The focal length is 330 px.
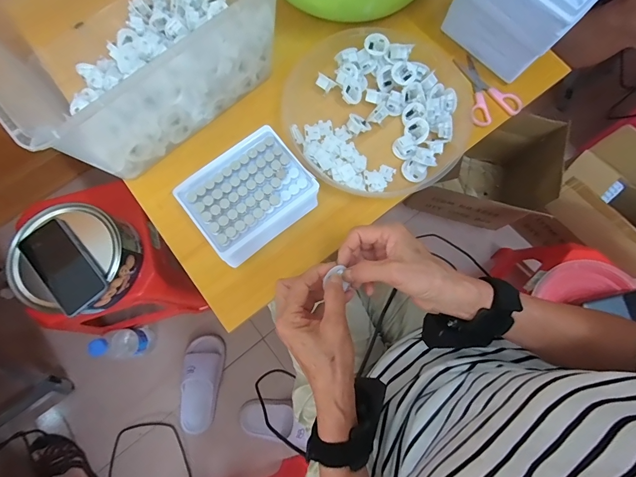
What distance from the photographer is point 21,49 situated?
44.6 centimetres

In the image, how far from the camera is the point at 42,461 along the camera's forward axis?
0.746 m

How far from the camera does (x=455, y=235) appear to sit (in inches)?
36.83

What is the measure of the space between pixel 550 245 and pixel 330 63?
744 millimetres

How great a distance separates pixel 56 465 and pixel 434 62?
3.559ft

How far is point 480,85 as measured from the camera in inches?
18.27

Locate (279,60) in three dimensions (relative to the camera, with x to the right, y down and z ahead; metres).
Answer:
(-0.055, -0.250, 0.466)

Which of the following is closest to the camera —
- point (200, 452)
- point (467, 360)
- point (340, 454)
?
point (340, 454)

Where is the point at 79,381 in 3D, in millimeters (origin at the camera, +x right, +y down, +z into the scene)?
(-607, 364, 844)

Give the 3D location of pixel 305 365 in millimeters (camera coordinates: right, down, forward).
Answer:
(-11, 111, 289)

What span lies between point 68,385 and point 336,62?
37.47 inches

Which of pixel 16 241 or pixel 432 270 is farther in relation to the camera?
pixel 16 241

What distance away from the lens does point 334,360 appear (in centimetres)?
28.1

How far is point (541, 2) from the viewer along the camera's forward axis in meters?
0.352

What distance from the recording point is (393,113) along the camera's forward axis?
0.446 meters

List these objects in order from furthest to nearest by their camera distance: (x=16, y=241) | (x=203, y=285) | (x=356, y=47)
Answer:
1. (x=16, y=241)
2. (x=356, y=47)
3. (x=203, y=285)

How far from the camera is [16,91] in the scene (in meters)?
0.447

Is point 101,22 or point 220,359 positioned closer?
point 101,22

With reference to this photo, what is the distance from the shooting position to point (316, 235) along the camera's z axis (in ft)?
1.354

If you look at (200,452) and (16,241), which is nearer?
(16,241)

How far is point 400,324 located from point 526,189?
0.599 meters

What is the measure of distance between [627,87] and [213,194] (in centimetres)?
136.1

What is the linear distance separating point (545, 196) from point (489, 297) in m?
0.563
